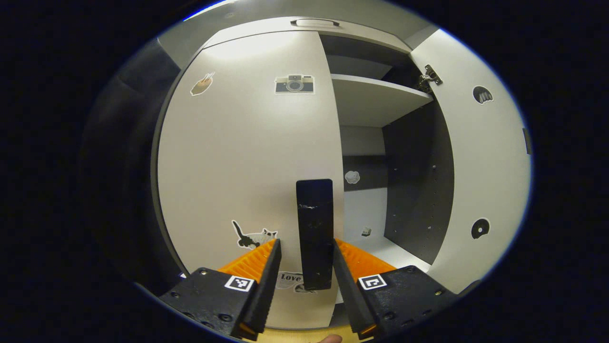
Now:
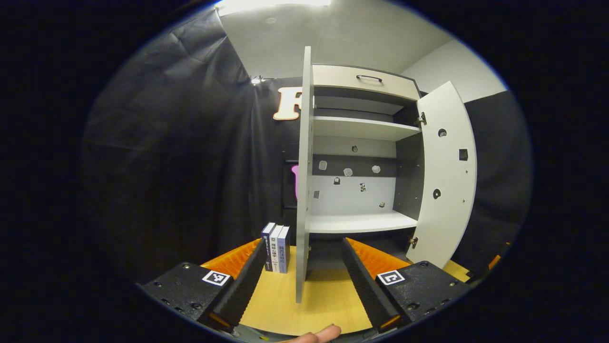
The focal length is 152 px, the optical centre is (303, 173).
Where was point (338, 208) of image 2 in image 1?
hidden
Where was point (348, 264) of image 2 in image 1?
on the gripper
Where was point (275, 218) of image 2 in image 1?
hidden
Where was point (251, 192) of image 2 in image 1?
hidden
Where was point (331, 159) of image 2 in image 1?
hidden
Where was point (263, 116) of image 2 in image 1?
hidden
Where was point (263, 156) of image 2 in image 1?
hidden
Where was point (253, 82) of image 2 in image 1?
hidden
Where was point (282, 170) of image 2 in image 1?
hidden
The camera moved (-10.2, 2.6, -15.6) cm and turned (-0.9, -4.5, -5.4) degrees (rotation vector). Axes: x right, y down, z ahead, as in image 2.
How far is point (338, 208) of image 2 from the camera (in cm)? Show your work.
Match in image 1: hidden, so can't triangulate
Depth by eye ≈ 42.7 cm
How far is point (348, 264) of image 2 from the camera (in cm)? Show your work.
Match in image 1: it moves with the camera, so can't triangulate
Depth by eye ≈ 10.9 cm
